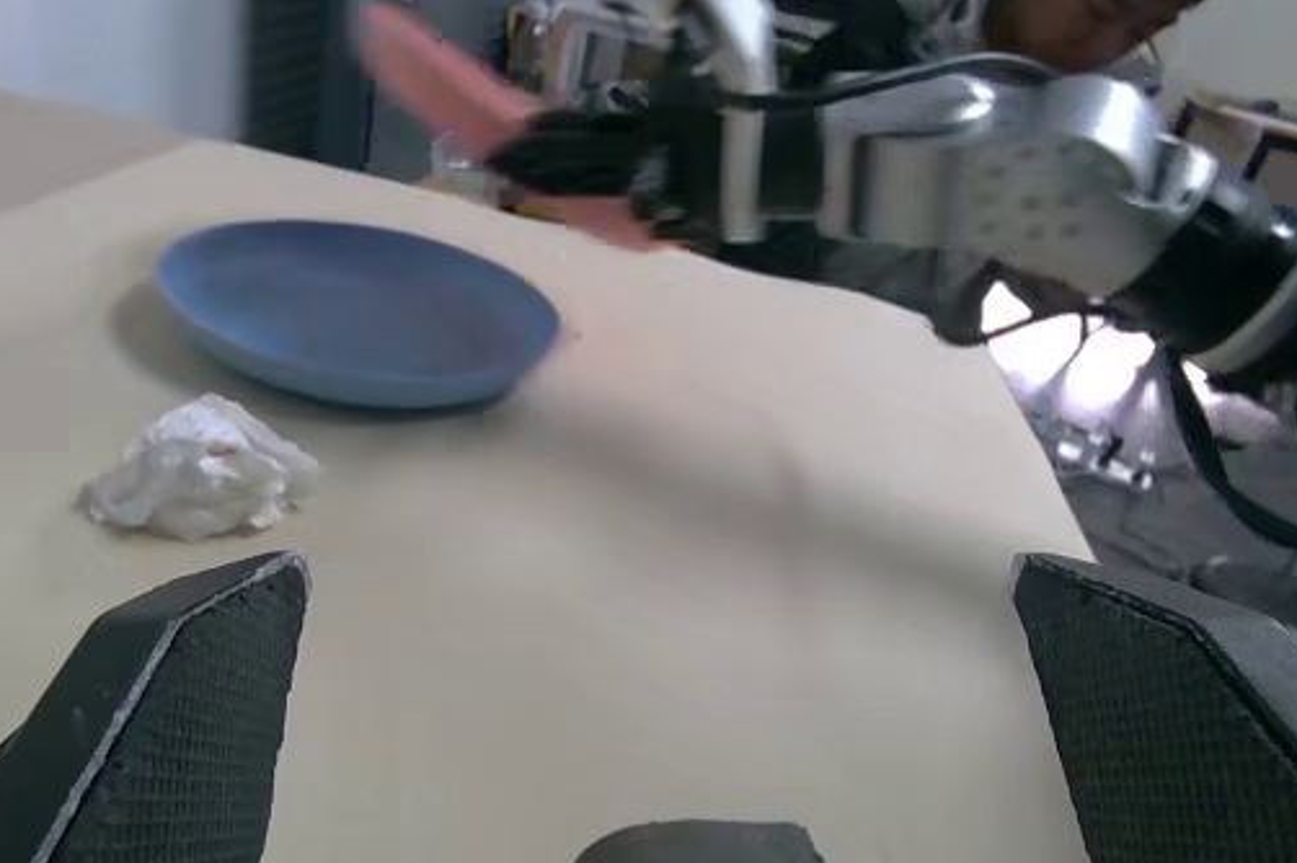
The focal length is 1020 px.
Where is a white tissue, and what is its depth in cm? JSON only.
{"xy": [207, 468], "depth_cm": 32.8}
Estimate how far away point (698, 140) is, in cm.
38.0
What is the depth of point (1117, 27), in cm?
99.2
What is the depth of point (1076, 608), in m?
0.09
